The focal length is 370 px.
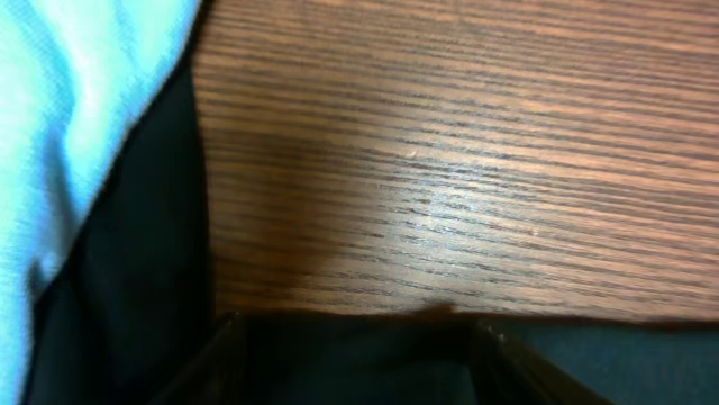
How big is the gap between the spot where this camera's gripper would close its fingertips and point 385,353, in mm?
20

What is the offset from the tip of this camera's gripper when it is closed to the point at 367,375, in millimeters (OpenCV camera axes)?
(3, 18, 14)

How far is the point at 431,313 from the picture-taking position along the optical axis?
11.0cm

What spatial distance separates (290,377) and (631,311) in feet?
0.348

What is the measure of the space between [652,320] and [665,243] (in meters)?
0.024

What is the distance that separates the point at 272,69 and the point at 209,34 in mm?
22

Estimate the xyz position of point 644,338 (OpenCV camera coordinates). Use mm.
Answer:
(86, 41, 110)

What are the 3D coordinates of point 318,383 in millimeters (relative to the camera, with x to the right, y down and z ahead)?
(-13, 54, 109)

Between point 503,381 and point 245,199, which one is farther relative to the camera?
point 245,199

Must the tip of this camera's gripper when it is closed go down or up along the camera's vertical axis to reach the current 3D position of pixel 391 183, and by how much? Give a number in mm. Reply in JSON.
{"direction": "up", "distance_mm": 40}

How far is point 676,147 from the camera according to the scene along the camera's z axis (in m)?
0.111

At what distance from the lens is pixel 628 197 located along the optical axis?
4.35 inches

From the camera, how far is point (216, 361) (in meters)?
0.077

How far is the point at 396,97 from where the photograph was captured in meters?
0.109

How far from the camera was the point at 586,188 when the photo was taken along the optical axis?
0.110m

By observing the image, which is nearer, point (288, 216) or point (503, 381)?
point (503, 381)

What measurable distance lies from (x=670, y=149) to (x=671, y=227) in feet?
0.079

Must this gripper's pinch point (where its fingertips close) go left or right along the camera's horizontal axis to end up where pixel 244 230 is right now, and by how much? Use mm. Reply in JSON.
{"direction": "left", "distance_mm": 34}

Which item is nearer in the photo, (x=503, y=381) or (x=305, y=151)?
(x=503, y=381)

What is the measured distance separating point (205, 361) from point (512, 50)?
0.380 feet

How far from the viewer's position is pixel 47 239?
8.5cm

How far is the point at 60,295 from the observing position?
0.091 meters

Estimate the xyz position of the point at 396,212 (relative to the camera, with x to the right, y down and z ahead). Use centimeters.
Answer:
(1.0, 0.2, 11.0)

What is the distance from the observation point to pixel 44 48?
8.2cm

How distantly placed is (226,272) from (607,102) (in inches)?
4.97
